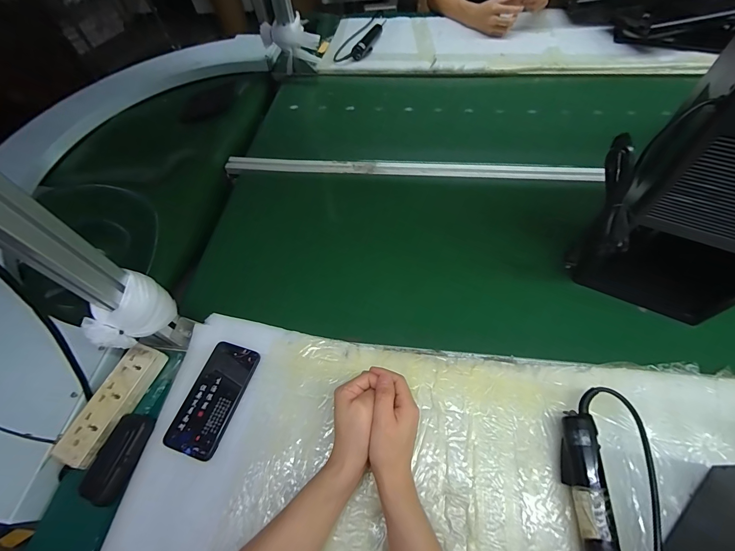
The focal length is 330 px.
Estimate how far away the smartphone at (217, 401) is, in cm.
48.8
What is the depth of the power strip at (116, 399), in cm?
48.7
